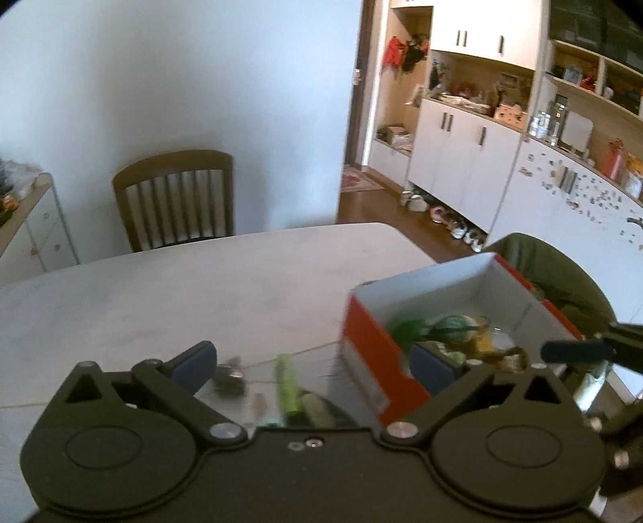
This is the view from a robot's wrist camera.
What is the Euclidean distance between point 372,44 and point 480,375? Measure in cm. About 324.8 cm, straight-line.
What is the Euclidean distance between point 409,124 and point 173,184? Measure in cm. About 249.6 cm, straight-line.
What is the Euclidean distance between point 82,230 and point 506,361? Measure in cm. About 142.4 cm, straight-line.
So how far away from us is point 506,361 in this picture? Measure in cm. 33.6 cm.
